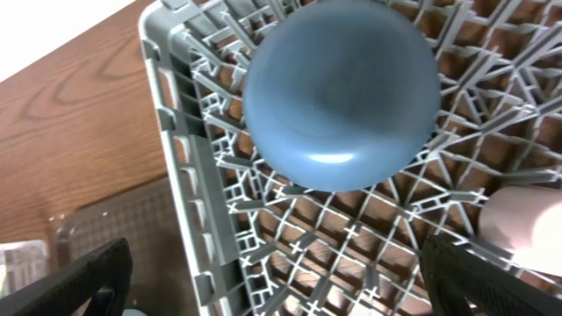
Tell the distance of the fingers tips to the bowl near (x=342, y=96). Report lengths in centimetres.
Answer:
18.3 cm
